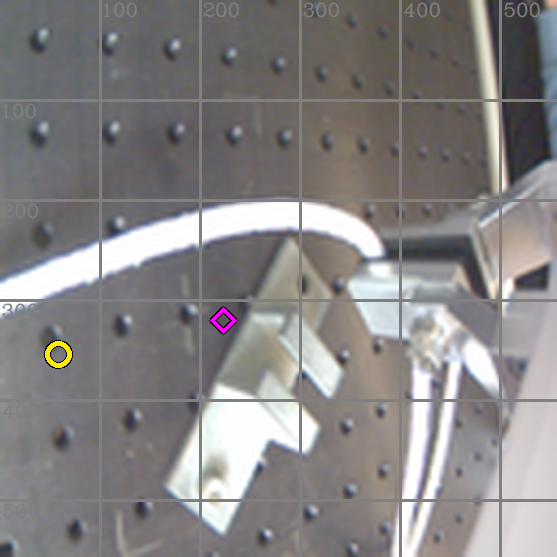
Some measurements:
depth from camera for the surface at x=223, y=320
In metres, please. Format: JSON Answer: {"answer_m": 0.173}
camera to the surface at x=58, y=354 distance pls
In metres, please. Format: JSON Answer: {"answer_m": 0.136}
